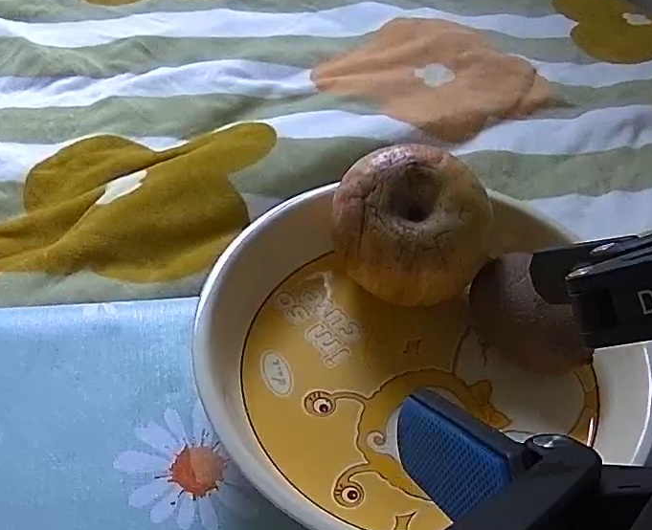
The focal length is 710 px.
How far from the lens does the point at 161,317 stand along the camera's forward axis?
1.064 ft

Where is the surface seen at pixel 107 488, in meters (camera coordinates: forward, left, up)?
(0.260, 0.082, -0.088)

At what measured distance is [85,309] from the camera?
0.33m

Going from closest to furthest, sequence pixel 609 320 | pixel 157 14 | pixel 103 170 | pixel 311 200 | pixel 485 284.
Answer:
pixel 609 320 < pixel 485 284 < pixel 311 200 < pixel 103 170 < pixel 157 14

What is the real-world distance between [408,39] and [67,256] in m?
0.53

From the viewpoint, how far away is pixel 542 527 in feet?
0.28

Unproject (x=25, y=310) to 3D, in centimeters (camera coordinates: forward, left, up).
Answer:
(32.0, 14.3, -2.3)

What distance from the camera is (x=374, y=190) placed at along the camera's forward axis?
298 millimetres

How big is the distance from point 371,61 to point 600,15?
0.42 meters

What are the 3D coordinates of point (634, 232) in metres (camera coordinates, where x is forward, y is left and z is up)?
(0.648, -0.302, 0.028)

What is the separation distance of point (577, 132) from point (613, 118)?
0.06 metres

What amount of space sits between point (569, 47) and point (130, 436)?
854 mm

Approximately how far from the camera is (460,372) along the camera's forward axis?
1.011 ft

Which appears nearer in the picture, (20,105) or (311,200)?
(311,200)

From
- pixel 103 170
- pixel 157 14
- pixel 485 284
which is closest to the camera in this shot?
pixel 485 284

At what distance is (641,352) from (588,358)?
0.082 feet

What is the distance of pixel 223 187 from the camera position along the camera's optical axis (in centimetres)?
63.4

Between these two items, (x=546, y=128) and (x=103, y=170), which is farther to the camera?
(x=546, y=128)

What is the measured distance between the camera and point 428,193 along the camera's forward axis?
0.30m

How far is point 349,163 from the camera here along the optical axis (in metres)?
0.68

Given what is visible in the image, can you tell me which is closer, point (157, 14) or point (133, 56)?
point (133, 56)

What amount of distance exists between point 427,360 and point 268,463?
3.63 inches

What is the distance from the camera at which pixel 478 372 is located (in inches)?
12.18
